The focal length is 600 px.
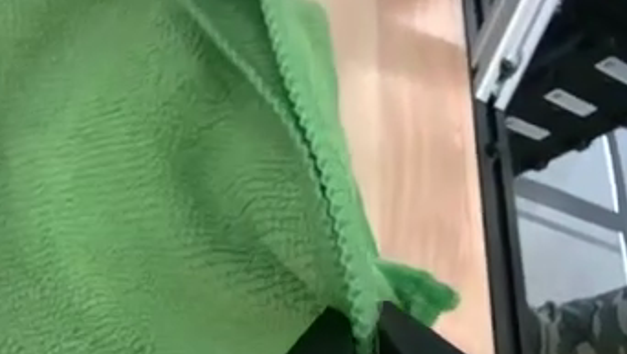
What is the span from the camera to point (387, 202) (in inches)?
8.79

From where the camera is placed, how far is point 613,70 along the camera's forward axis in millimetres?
407

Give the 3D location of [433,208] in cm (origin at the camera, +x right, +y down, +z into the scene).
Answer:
(4.7, 1.3, 23.5)

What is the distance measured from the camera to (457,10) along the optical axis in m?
0.299

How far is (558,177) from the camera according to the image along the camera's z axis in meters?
1.716

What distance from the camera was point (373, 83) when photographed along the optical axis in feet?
0.804

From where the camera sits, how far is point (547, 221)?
1606 millimetres

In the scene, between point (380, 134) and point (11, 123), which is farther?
point (380, 134)

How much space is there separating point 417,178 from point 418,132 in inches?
0.87

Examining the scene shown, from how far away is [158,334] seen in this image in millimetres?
143

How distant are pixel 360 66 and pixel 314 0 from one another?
0.104 feet

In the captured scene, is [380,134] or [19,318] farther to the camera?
[380,134]

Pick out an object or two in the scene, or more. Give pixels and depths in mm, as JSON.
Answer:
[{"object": "black frame rail", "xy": [501, 211], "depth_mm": 256}]

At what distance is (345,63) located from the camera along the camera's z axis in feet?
0.788

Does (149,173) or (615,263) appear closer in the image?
(149,173)

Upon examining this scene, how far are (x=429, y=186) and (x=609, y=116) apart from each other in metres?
0.283

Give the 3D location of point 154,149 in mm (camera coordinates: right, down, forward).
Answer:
(-39, -7, 147)
